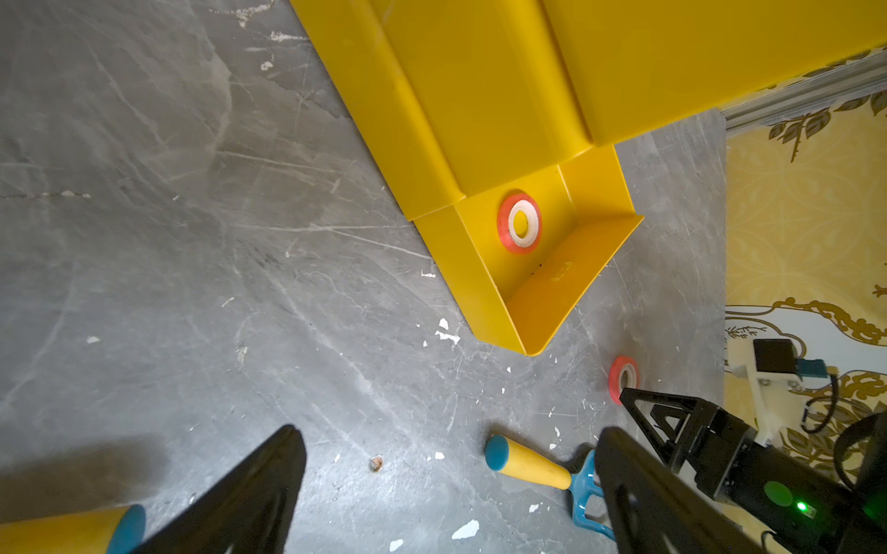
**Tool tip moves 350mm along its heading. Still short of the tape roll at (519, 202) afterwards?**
no

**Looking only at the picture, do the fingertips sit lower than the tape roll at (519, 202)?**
yes

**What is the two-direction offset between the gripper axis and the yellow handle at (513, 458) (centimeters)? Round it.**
right 5cm, then down 16cm

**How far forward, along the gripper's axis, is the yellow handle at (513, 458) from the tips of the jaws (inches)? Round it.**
4in

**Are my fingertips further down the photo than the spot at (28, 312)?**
yes

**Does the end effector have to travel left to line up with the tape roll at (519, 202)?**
no

